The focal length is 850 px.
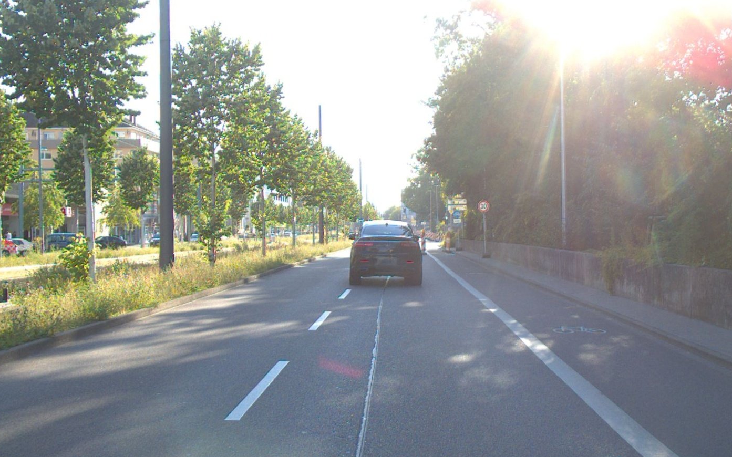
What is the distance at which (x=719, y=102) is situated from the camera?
14.7 m

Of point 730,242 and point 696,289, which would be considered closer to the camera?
point 696,289

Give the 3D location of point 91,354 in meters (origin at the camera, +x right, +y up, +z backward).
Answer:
(-3.31, -1.45, -10.50)

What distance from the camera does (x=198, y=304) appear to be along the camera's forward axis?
1736 centimetres

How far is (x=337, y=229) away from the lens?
76960 millimetres

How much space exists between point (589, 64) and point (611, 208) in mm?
4892

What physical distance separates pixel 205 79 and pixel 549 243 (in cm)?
1281

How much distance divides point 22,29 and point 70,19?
3.70 feet

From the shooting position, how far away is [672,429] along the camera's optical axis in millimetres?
6438

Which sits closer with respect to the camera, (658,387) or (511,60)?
(658,387)

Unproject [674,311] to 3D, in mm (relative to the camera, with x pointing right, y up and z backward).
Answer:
(5243, -1354, -14133)

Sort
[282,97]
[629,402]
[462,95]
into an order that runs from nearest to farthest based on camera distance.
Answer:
[629,402], [282,97], [462,95]

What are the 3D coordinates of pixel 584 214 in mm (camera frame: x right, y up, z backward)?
(7108, 436, -27174)

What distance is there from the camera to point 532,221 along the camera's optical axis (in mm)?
36178

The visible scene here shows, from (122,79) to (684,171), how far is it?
1195cm

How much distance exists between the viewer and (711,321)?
492 inches

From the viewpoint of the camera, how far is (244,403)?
7565 mm

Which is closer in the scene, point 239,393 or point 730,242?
point 239,393

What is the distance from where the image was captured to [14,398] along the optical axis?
784cm

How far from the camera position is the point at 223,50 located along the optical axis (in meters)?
26.6

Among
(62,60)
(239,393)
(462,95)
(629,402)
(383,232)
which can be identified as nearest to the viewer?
(629,402)

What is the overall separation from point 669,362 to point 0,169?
3255 centimetres

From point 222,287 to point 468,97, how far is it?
19410 millimetres
